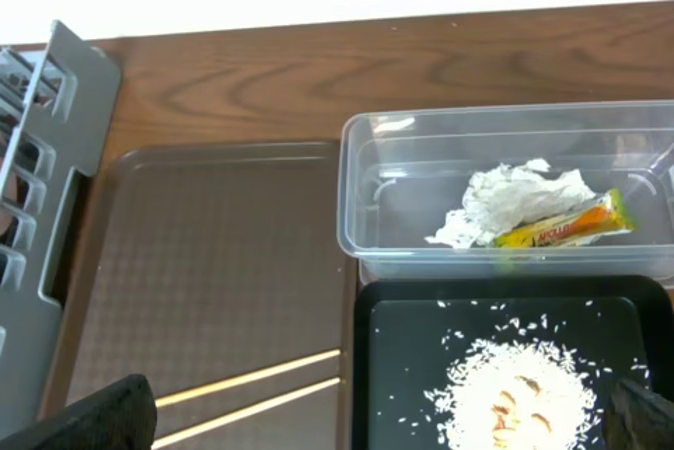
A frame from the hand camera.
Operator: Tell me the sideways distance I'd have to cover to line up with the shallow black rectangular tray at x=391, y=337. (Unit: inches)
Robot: right: 0.6
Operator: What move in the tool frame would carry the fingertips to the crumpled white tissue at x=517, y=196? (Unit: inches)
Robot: right: 5.4, down: 2.5, forward: 13.7
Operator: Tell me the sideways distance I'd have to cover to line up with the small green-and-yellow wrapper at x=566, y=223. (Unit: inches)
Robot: right: 7.1
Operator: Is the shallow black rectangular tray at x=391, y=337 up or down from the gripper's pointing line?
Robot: down
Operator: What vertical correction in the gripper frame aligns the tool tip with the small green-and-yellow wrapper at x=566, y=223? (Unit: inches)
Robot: down: 3.2
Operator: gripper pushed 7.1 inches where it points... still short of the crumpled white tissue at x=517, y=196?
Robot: Yep.
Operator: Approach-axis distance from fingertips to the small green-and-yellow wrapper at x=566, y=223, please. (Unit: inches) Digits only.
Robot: 12.8
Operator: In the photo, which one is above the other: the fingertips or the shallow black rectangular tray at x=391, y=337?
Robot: The shallow black rectangular tray at x=391, y=337.
